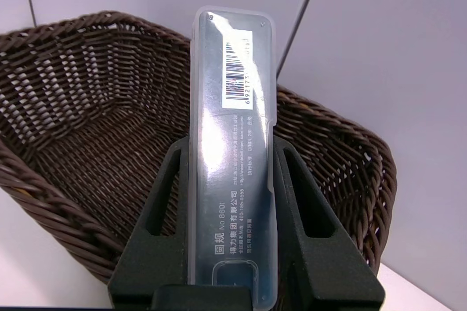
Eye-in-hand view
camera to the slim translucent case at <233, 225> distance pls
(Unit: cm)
Somewhere near 12.1 centimeters.
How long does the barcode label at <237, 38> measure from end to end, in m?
Around 0.035 meters long.
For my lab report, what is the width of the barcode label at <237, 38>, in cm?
I'd put it at 1.2 centimeters.
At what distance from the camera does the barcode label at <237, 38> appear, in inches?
Depth: 4.9 inches.
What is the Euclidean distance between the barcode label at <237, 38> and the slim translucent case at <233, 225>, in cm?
Roughly 8.1 centimeters.
